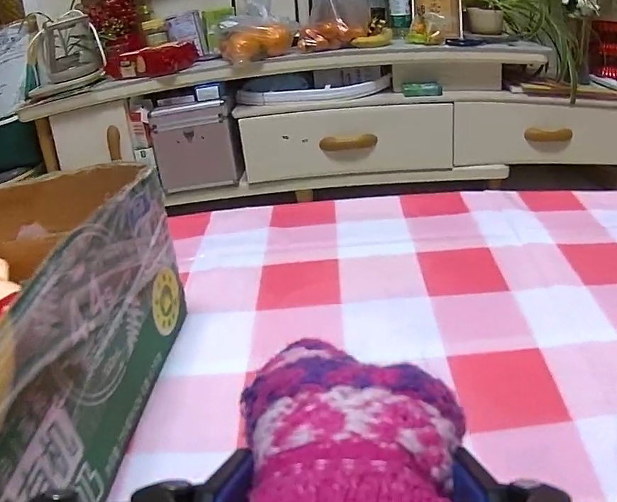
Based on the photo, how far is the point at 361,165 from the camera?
4.369ft

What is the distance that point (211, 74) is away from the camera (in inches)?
48.61

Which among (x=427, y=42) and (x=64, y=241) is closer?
(x=64, y=241)

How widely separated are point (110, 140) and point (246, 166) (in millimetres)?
378

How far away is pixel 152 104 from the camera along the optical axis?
131.4 cm

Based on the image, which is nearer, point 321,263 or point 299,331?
point 299,331

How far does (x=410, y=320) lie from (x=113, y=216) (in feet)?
0.56

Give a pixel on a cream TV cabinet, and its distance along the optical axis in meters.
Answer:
(358, 123), 1.282 meters

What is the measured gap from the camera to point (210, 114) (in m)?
1.26

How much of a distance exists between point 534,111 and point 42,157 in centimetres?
135.0

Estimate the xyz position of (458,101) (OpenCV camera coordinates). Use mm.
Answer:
(363, -383, 1251)

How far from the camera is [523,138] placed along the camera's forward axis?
128.8 cm

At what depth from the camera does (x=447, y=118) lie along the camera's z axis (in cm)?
127.2

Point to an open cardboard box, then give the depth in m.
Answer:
(89, 336), 0.203 m

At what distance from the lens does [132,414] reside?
9.26 inches

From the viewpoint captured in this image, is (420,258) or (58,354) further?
(420,258)

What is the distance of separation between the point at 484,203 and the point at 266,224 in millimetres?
178

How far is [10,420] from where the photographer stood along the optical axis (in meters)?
0.15

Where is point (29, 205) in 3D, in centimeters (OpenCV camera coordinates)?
(-17.7, -3.5, 30.3)
